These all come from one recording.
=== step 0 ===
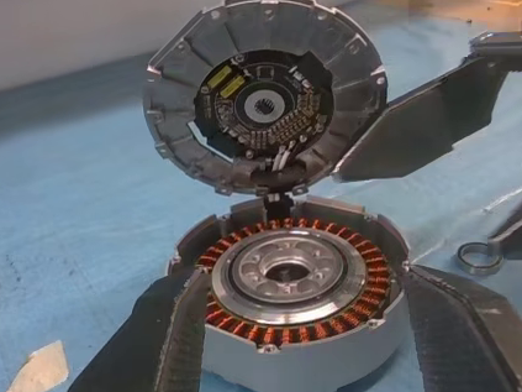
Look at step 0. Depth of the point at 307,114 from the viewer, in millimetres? 189 mm
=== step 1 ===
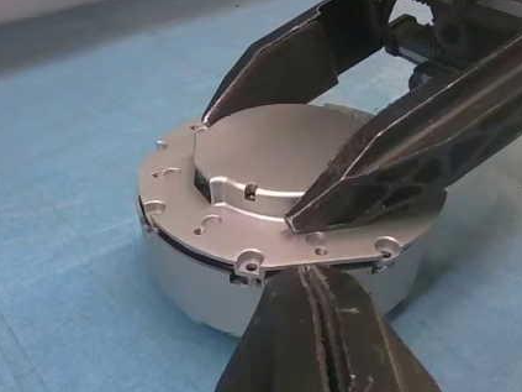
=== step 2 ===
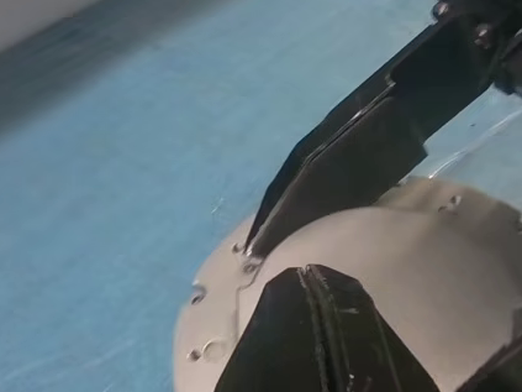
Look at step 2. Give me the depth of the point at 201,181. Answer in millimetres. 226 mm
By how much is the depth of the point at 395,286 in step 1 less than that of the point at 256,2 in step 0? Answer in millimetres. 27 mm
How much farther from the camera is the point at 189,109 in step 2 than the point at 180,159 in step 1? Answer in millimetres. 124 mm
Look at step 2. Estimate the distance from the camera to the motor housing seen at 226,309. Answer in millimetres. 117 mm
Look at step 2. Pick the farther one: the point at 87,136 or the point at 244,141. the point at 87,136
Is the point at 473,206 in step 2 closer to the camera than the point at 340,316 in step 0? yes
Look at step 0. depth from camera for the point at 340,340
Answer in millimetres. 150 mm
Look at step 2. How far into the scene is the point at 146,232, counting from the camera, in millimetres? 206 mm
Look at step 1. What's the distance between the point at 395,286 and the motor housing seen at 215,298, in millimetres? 49 mm
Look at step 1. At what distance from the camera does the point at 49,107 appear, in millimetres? 317 mm
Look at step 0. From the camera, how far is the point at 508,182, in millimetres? 283 mm
